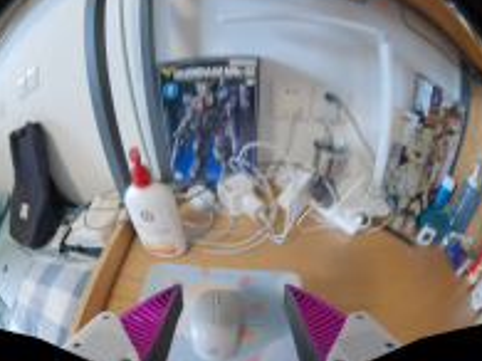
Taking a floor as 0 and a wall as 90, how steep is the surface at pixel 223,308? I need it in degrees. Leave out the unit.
13
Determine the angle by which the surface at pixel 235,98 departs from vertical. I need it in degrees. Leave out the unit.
1
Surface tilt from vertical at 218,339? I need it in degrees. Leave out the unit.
58
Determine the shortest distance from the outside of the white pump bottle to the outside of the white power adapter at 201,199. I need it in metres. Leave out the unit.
0.11
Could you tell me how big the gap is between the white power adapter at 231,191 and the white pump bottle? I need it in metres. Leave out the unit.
0.12
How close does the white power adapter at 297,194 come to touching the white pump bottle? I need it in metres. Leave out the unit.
0.18
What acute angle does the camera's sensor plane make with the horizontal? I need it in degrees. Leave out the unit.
55
